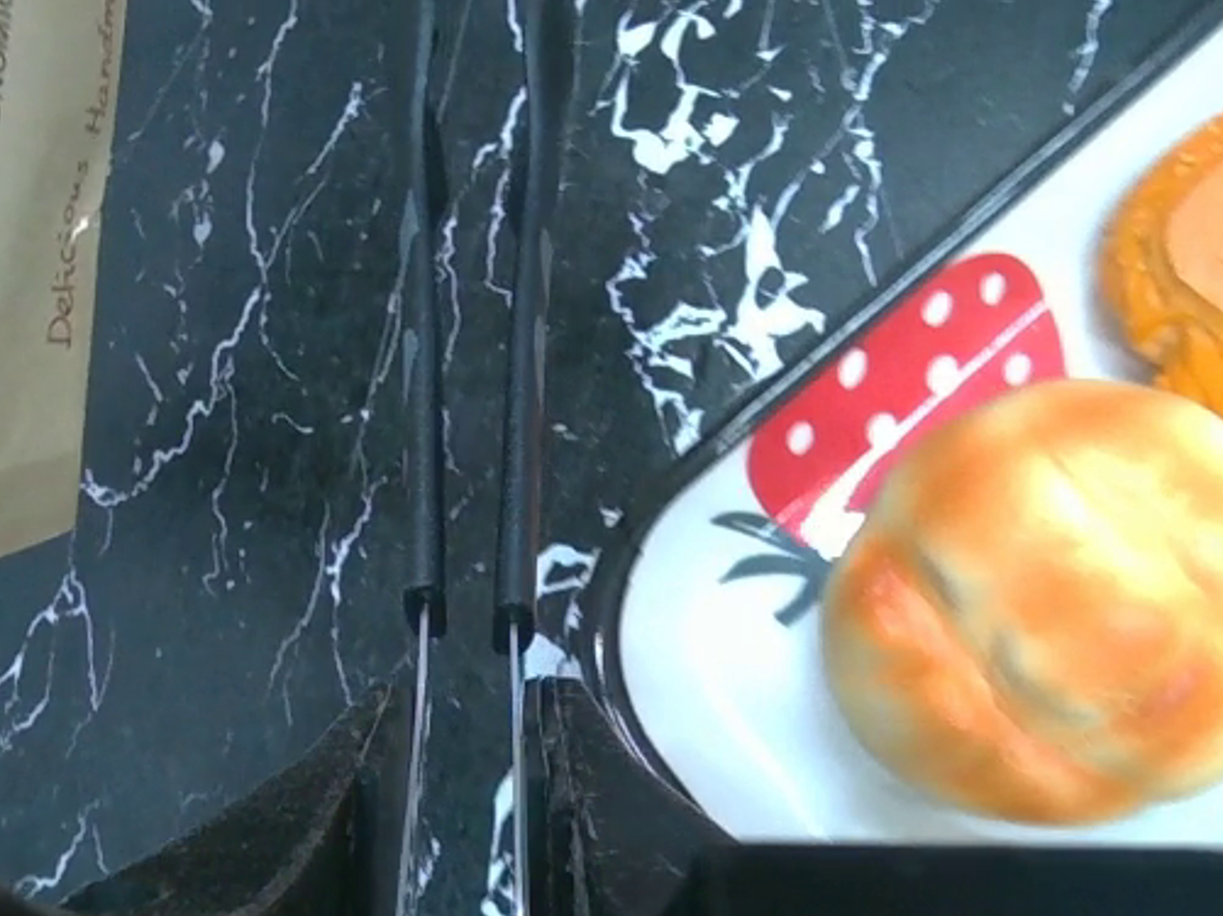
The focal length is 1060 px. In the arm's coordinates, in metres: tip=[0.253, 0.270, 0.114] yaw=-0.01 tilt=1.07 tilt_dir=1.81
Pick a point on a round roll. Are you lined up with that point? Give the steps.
Round roll: at (1070, 580)
Spot straight below the gripper: (658, 707)
Gap right in the picture ≈ 0.081 m
Gap up in the picture ≈ 0.018 m
Picture right, in the arm's axes = (cos(yaw), sin(yaw)) = (cos(-0.01), sin(-0.01)) = (1.000, -0.010)
Picture up, in the arm's axes = (-sin(yaw), cos(yaw)) = (0.010, 1.000)
Move = gap right × picture right + gap up × picture up = 0.081 × (1.000, -0.010) + 0.018 × (0.010, 1.000) = (0.081, 0.017) m
Target = tip + move = (0.253, 0.270) + (0.081, 0.017) = (0.334, 0.287) m
Length of the move = √(0.081² + 0.017²) = 0.083 m
Lined up (within 0.02 m)? 0.083 ≥ 0.02, so no
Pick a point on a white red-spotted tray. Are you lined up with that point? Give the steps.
White red-spotted tray: at (989, 323)
Spot straight below the gripper: (658, 707)
Gap right in the picture ≈ 0.074 m
Gap up in the picture ≈ 0.077 m
Picture right, in the arm's axes = (cos(yaw), sin(yaw)) = (cos(-0.01), sin(-0.01)) = (1.000, -0.010)
Picture up, in the arm's axes = (-sin(yaw), cos(yaw)) = (0.010, 1.000)
Move = gap right × picture right + gap up × picture up = 0.074 × (1.000, -0.010) + 0.077 × (0.010, 1.000) = (0.075, 0.076) m
Target = tip + move = (0.253, 0.270) + (0.075, 0.076) = (0.328, 0.346) m
Length of the move = √(0.075² + 0.076²) = 0.107 m
Lined up (within 0.02 m)? 0.107 ≥ 0.02, so no
